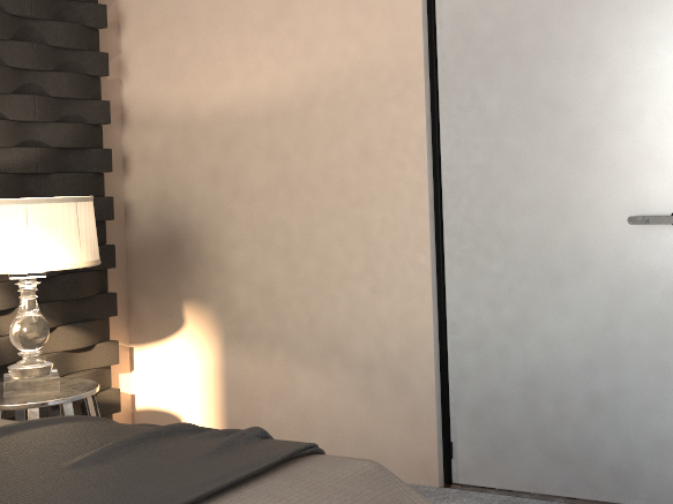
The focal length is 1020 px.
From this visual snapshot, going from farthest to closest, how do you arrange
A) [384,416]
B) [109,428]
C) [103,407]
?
[103,407]
[384,416]
[109,428]

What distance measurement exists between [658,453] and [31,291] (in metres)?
2.13

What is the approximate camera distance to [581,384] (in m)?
3.48

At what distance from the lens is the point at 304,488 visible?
1.86 metres

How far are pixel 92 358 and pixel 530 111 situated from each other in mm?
2034

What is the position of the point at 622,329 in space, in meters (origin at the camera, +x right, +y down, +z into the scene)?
(0.96, 0.26, 3.39)

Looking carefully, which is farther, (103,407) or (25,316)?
(103,407)

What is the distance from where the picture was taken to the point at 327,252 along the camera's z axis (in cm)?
393

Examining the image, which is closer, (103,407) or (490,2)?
(490,2)

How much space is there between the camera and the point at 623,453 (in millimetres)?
3424

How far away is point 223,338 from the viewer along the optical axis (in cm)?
423

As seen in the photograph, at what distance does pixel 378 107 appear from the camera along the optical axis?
3.76 m

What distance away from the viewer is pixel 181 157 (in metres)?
4.27

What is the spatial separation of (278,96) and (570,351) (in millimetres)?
1496

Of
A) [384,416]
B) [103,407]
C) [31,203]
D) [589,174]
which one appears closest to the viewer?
[31,203]

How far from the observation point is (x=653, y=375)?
3348mm

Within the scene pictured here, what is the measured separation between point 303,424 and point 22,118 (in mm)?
1588

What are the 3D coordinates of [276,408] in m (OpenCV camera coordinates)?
(-0.24, 0.62, 4.11)

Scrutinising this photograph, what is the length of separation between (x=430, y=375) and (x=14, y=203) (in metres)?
1.56

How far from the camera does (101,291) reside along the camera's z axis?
14.0 feet

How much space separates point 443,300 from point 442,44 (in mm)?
939

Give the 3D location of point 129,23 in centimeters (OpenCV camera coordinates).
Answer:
(-89, -98, 437)

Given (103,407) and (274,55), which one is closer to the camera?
(274,55)
